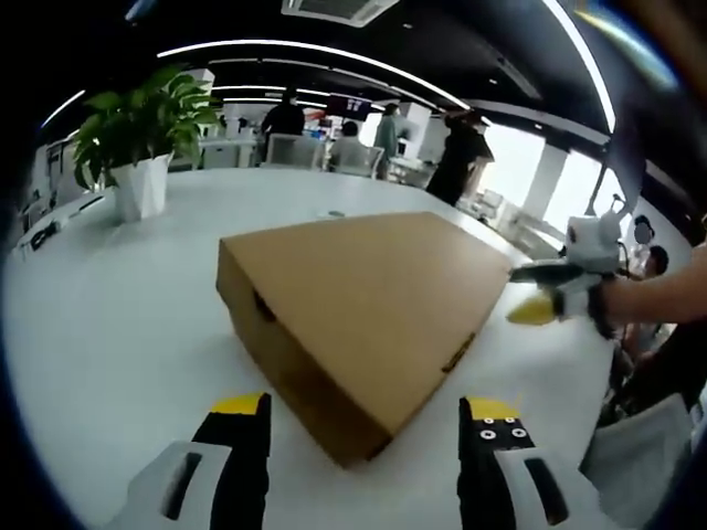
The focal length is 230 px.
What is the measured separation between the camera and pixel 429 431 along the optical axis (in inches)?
6.14

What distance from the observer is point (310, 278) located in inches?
4.65

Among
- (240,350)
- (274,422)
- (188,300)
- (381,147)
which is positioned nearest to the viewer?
(274,422)

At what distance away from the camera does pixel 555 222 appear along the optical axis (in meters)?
3.100

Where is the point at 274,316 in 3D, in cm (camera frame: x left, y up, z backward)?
(3.9, -1.3, -9.5)

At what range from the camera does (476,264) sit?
209 millimetres

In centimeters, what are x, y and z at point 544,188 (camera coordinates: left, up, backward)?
(-338.8, 185.2, -314.9)

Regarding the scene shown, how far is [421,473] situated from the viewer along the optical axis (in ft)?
0.408

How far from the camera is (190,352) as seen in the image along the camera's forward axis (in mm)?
154

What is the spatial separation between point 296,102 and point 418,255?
2.801m

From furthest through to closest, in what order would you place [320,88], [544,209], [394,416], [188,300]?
1. [320,88]
2. [544,209]
3. [188,300]
4. [394,416]

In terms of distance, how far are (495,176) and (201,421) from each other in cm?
537.4

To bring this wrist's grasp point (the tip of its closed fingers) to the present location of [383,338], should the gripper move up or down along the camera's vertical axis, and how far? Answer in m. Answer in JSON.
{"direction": "up", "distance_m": 0.028}

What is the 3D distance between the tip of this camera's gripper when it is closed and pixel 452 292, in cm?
8.1

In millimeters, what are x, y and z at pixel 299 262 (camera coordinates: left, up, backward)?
(37, 13, -128)

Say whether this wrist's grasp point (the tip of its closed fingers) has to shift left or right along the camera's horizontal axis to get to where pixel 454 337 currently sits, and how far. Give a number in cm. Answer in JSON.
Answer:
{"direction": "right", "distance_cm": 4.8}

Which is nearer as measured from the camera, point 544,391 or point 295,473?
point 295,473

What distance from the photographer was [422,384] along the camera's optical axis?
8.3 cm

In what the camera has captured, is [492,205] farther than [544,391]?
Yes

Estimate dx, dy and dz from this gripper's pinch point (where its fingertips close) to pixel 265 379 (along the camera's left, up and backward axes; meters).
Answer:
(0.076, -0.023, -0.038)

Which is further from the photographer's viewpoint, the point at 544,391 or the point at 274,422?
the point at 544,391

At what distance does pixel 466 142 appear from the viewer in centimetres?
189.3

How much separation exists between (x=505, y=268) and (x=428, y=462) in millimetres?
212

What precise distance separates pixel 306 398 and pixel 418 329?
0.204ft

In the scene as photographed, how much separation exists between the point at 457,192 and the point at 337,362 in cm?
248.2

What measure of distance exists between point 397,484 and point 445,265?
0.173m

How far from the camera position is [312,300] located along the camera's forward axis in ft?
0.347
